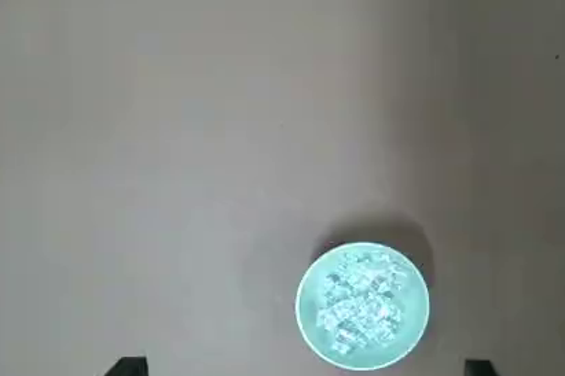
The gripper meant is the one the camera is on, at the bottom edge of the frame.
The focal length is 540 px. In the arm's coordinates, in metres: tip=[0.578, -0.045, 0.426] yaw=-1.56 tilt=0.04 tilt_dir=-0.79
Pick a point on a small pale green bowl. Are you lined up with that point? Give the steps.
Small pale green bowl: pixel (413, 299)
Going straight down, the gripper lands at: (325, 202)
Offset right in the image ≈ 0.092 m
Offset up in the image ≈ -0.101 m
Image right, in the arm's axes = (cos(yaw), sin(yaw)) = (cos(-1.56), sin(-1.56)) = (0.011, -1.000)
Image up, in the arm's axes = (-sin(yaw), cos(yaw)) = (1.000, 0.011)
Move = offset right · image right + offset up · image up = 0.092 · (0.011, -1.000) + (-0.101) · (1.000, 0.011) = (-0.100, -0.093) m
Goal = tip + move = (0.578, -0.045) + (-0.100, -0.093) = (0.478, -0.138) m
Distance to move = √((-0.100)² + (-0.093)²) = 0.137 m
Lined up (within 0.02 m)? 0.137 ≥ 0.02, so no
